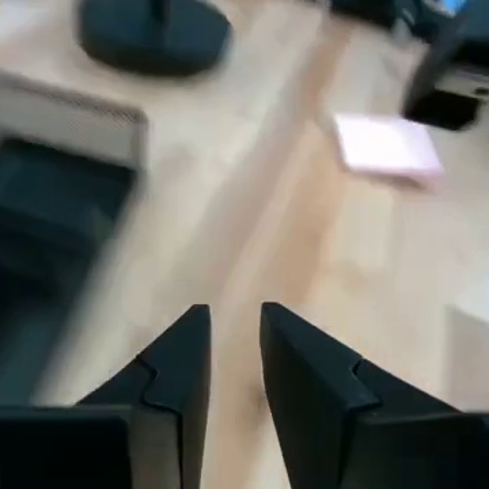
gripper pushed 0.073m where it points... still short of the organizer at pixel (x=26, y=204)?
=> yes
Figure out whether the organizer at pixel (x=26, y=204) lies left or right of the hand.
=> left
